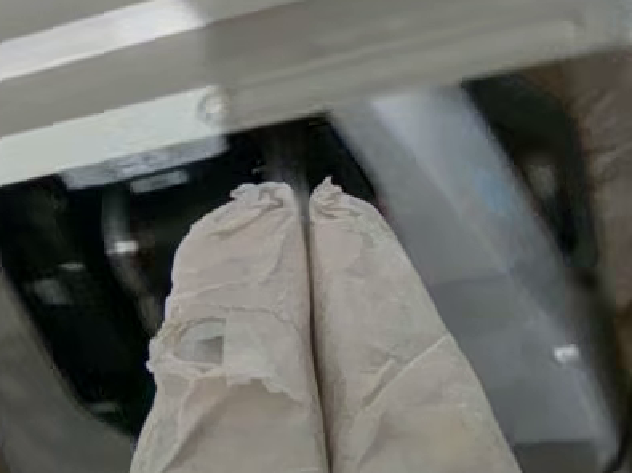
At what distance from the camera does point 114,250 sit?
812 mm

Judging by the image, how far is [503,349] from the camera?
0.800 metres

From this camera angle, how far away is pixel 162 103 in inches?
14.19

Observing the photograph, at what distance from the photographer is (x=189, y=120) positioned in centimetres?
35.2
